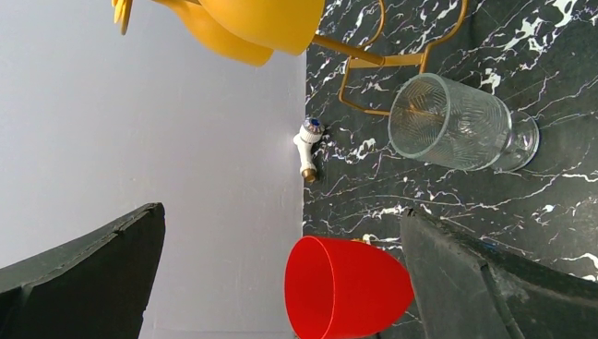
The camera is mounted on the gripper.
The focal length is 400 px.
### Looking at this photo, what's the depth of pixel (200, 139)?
0.649 m

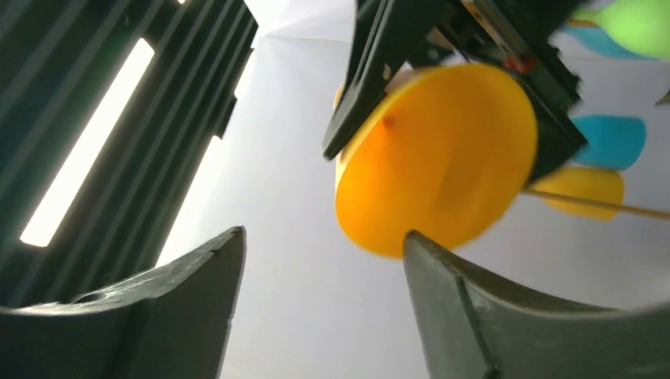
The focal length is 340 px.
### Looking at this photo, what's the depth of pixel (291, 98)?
0.871 m

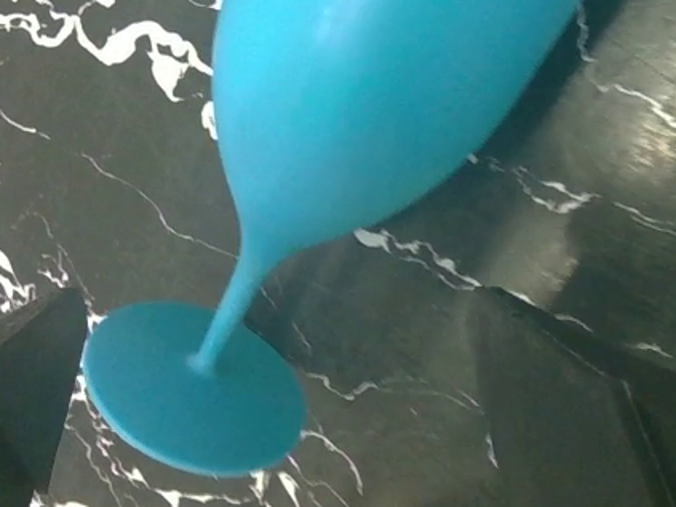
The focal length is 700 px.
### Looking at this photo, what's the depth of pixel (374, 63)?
0.146 m

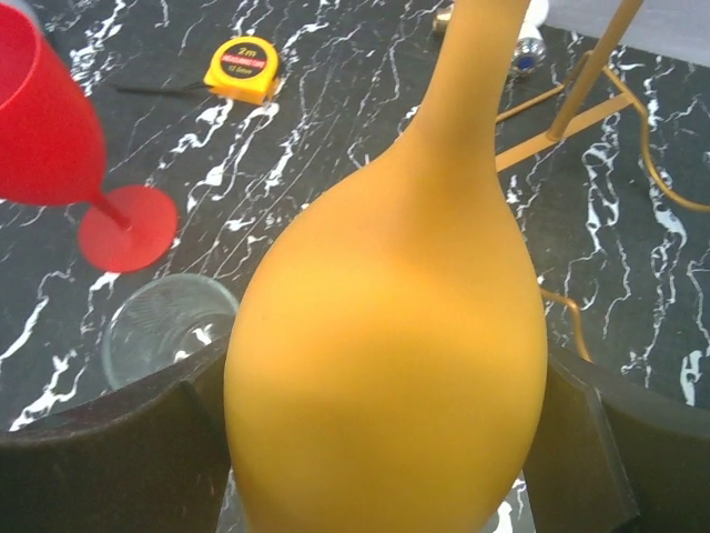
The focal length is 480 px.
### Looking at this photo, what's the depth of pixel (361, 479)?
0.087 m

